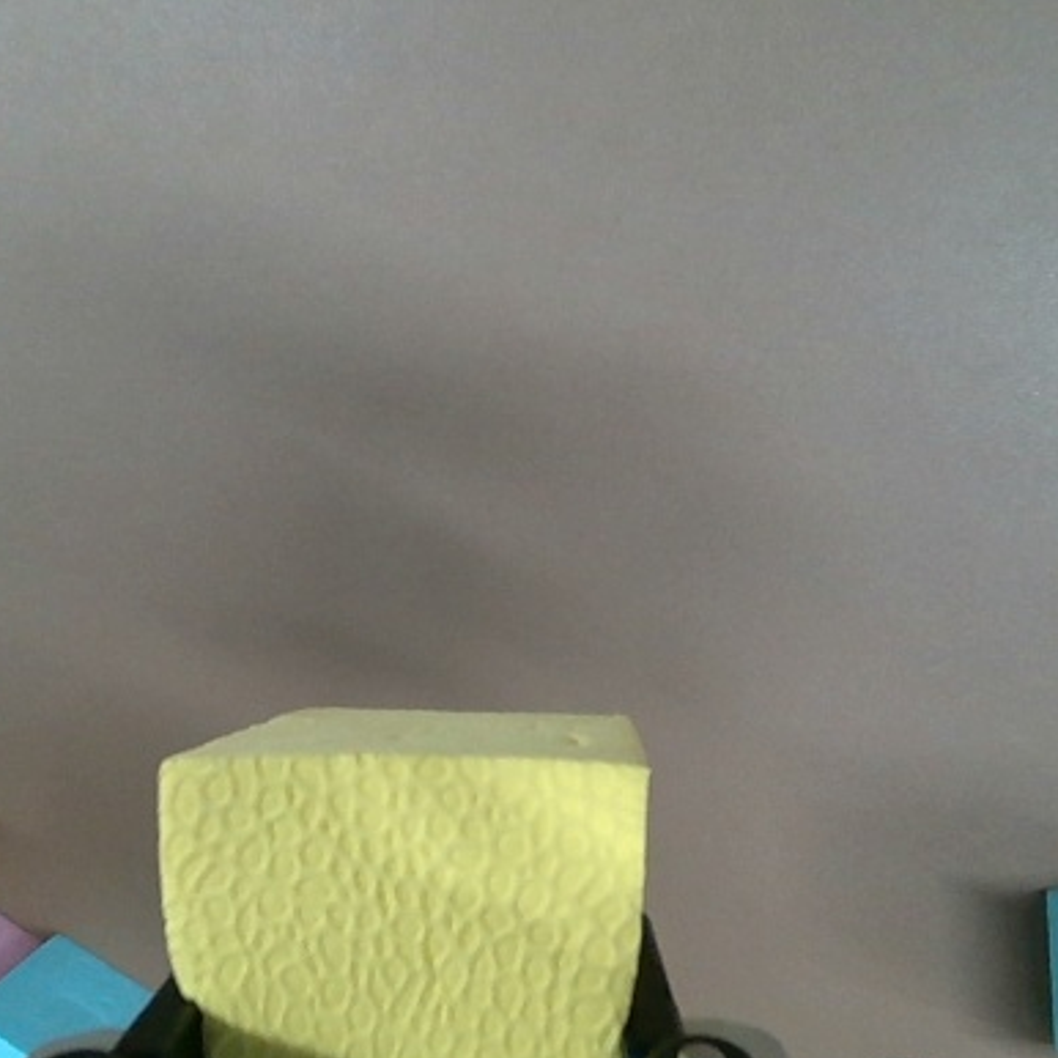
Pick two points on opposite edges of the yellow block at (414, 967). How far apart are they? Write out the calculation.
Actual size: about 5.5 cm
Endpoints: (174, 967), (634, 967)
Size in pixels = 634 - 174 = 460 px
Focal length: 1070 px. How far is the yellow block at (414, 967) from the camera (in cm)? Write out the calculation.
Depth = focal length * actual size / size in pixels = 1070 * 5.5 / 460 = 12.8 cm
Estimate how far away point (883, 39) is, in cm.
30.3
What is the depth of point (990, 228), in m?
0.31
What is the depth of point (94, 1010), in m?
0.42
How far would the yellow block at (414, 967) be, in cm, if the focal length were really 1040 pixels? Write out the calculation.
Depth = focal length * actual size / size in pixels = 1040 * 5.5 / 460 = 12.4 cm
